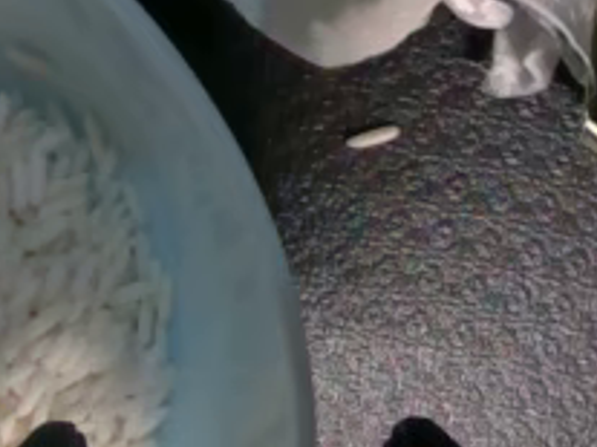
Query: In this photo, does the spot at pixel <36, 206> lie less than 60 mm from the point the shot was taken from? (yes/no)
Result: No
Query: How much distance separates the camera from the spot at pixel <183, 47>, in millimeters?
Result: Approx. 117 mm
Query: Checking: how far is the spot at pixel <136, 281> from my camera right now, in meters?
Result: Approx. 0.118 m
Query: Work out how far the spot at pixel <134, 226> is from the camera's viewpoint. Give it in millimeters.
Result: Approx. 117 mm
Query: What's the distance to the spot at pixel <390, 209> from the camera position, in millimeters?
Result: Approx. 128 mm
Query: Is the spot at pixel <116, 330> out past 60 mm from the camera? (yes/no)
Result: Yes
